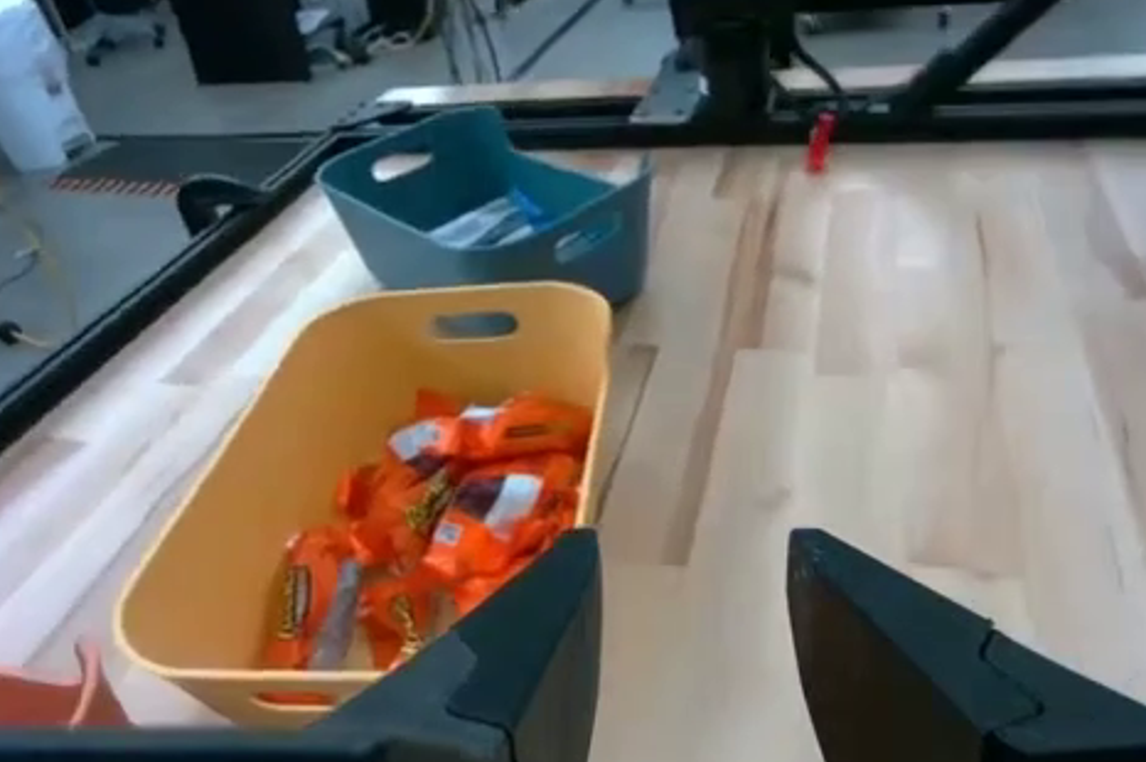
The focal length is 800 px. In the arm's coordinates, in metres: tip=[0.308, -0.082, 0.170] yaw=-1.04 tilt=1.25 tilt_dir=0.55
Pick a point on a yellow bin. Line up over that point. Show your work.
Yellow bin: pixel (375, 352)
Where the gripper would land: below the picture
Offset right in the picture: about -0.140 m
Offset up in the picture: about 0.248 m
Picture right, in the arm's axes = (cos(yaw), sin(yaw)) = (cos(-1.04), sin(-1.04)) = (0.506, -0.862)
Picture up, in the arm's axes = (-sin(yaw), cos(yaw)) = (0.862, 0.506)
Move = offset right * picture right + offset up * picture up = -0.140 * (0.506, -0.862) + 0.248 * (0.862, 0.506) = (0.143, 0.246) m
New position = tip + move = (0.308, -0.082) + (0.143, 0.246) = (0.451, 0.164) m
Length of the move = sqrt(0.143^2 + 0.246^2) = 0.285 m
Already lined up (within 0.02 m)? 0.285 >= 0.02, so no
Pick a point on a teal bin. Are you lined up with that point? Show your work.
Teal bin: pixel (586, 244)
Where the gripper would land: below the picture
Offset right in the picture: about -0.039 m
Offset up in the picture: about 0.328 m
Picture right, in the arm's axes = (cos(yaw), sin(yaw)) = (cos(-1.04), sin(-1.04)) = (0.506, -0.862)
Picture up, in the arm's axes = (-sin(yaw), cos(yaw)) = (0.862, 0.506)
Move = offset right * picture right + offset up * picture up = -0.039 * (0.506, -0.862) + 0.328 * (0.862, 0.506) = (0.263, 0.200) m
New position = tip + move = (0.308, -0.082) + (0.263, 0.200) = (0.571, 0.118) m
Length of the move = sqrt(0.263^2 + 0.200^2) = 0.330 m
Lined up (within 0.02 m)? 0.330 >= 0.02, so no
